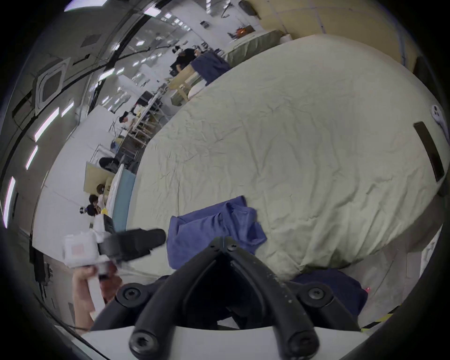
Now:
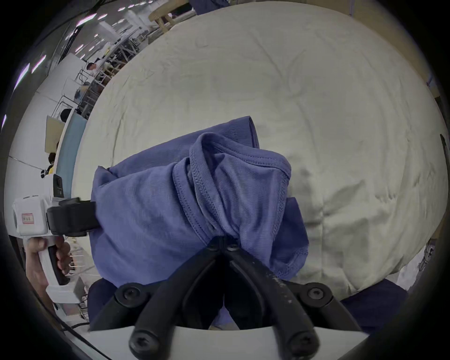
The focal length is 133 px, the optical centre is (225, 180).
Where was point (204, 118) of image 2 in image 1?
[227, 194]
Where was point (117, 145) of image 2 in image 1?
[180, 203]
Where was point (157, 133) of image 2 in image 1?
[206, 199]
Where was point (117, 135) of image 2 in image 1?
[178, 196]
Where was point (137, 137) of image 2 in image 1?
[195, 200]
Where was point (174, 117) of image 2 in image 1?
[214, 192]
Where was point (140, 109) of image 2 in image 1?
[192, 183]
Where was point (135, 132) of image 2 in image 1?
[193, 197]
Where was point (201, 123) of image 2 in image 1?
[226, 196]
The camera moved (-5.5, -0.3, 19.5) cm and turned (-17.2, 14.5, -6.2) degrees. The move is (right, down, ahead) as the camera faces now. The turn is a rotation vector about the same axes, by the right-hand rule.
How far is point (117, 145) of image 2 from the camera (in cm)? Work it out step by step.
Same point in image 1: (180, 203)
Lens distortion: too large to triangulate
Estimated depth ≈ 19.8 cm
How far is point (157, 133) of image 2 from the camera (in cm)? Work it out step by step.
Same point in image 1: (206, 199)
Lens distortion: too large to triangulate
Estimated depth ≈ 15.6 cm
